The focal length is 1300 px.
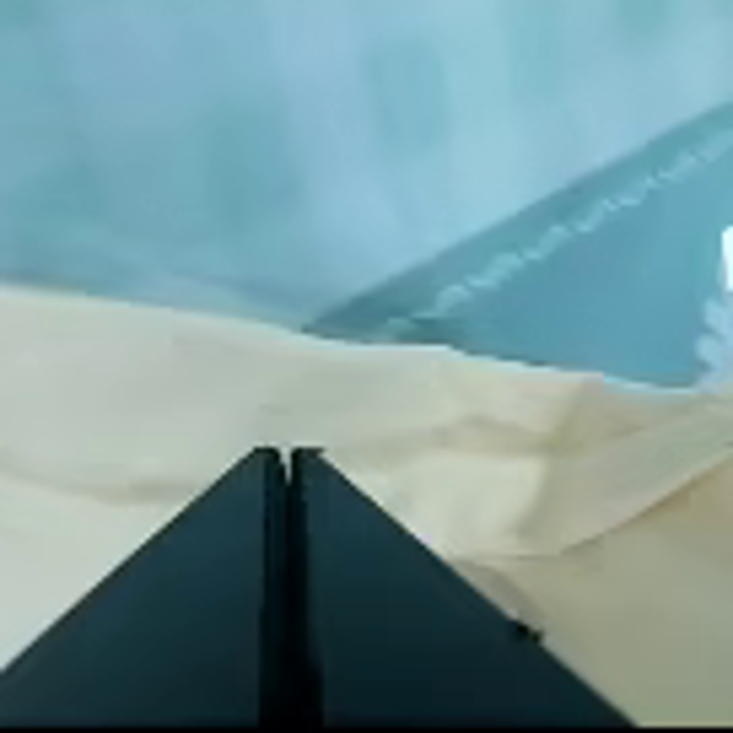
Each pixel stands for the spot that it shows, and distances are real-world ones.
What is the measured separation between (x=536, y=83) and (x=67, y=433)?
0.792ft

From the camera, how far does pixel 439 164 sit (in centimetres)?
47.4

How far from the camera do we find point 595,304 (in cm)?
56.1

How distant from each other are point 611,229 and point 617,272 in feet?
0.066

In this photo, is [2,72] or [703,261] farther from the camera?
[703,261]

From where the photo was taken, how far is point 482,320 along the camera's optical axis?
507mm

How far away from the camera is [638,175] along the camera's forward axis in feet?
1.860

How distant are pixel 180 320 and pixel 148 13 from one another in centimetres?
9.3

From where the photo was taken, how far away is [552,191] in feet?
1.727

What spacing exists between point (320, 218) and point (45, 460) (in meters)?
0.127

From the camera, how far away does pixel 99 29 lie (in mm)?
359

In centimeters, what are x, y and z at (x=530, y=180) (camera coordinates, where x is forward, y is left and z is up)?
(51.4, -6.5, 7.4)

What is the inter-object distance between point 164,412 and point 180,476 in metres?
0.022

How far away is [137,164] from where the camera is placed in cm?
37.7

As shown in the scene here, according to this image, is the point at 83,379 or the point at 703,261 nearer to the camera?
the point at 83,379

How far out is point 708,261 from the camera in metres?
0.622

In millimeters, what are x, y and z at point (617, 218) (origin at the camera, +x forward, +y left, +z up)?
(561, -108, 64)

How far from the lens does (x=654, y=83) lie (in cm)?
56.6

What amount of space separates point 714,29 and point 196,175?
1.001 ft

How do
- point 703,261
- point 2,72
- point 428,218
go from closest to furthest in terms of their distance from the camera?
point 2,72, point 428,218, point 703,261

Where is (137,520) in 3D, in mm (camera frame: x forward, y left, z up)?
(398, 70, -47)

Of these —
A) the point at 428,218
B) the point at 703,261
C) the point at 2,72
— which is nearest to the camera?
the point at 2,72

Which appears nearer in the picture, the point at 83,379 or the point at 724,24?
the point at 83,379
